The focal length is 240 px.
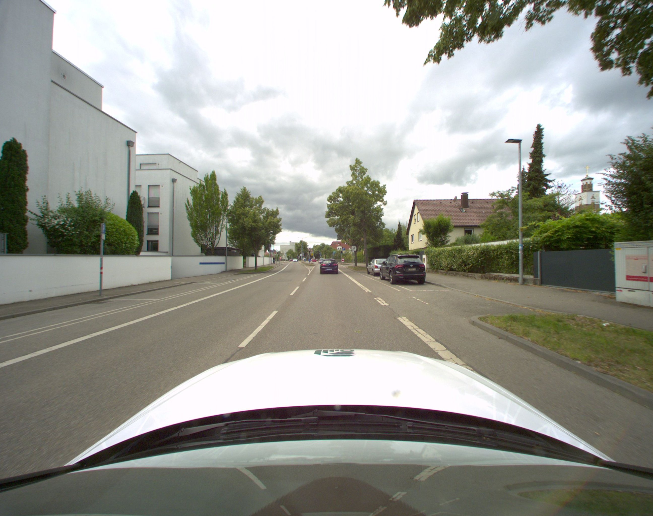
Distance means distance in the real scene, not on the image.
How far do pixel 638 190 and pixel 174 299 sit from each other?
14.9 m

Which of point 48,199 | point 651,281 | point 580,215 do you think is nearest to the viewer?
point 651,281

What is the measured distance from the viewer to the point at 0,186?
385 inches

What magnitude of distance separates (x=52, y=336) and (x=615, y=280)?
1376 centimetres

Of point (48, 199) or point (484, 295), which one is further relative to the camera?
point (48, 199)

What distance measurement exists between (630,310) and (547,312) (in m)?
1.58

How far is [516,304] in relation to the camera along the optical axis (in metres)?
7.42

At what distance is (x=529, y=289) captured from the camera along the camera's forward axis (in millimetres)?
9116

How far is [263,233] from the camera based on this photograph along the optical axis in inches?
1025

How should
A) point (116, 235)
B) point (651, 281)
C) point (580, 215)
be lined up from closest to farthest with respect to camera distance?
point (651, 281) < point (580, 215) < point (116, 235)

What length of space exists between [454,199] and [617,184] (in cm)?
3139

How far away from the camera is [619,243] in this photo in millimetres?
6560

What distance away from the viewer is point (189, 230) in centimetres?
2841

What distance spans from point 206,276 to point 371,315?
19.4m

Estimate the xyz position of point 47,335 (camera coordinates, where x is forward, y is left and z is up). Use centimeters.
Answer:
(519, 602, -166)

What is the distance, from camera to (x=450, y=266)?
16.0 metres

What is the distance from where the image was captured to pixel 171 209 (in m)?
25.4

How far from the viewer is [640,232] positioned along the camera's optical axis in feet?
21.3

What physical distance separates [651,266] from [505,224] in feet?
29.0

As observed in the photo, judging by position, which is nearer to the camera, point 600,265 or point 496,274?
point 600,265

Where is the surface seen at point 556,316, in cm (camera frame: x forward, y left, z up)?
(535, -494, -131)

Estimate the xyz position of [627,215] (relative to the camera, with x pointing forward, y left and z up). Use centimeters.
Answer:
(669, -811, 111)

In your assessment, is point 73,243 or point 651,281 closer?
point 651,281
